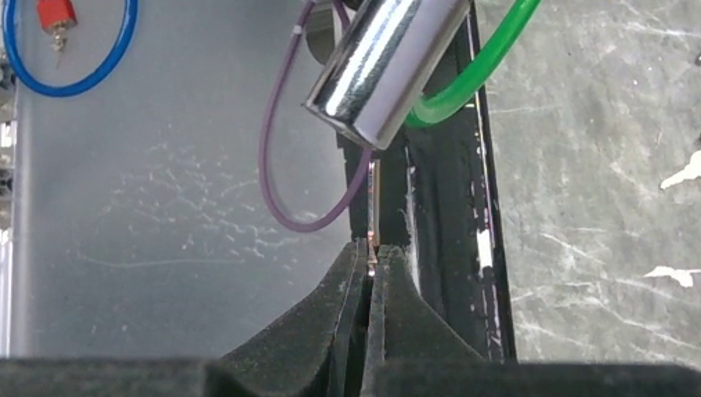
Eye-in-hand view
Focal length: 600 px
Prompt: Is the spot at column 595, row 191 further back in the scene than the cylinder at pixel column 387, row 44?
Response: Yes.

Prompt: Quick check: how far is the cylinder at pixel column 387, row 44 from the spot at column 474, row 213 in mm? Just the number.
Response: 373

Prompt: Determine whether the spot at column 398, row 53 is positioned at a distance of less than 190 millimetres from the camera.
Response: Yes.

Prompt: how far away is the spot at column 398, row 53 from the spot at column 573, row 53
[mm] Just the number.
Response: 395

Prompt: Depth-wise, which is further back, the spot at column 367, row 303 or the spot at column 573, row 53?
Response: spot at column 573, row 53

